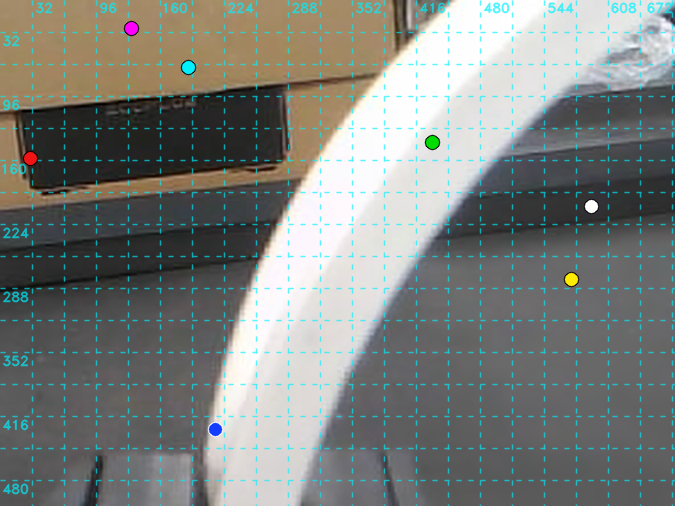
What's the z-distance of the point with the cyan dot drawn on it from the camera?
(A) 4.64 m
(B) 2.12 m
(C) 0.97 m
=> (C)
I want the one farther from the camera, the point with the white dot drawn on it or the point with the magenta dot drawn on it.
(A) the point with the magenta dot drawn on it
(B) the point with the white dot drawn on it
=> (B)
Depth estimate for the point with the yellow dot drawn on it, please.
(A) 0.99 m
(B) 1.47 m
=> (A)
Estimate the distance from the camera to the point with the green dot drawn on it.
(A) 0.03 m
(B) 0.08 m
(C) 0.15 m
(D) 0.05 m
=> (B)
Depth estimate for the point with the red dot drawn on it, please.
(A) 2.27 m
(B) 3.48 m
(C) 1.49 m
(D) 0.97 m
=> (D)
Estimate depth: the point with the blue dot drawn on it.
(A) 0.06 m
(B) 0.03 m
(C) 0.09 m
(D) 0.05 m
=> (C)
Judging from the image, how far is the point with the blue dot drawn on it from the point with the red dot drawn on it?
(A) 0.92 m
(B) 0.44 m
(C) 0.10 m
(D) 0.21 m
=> (A)
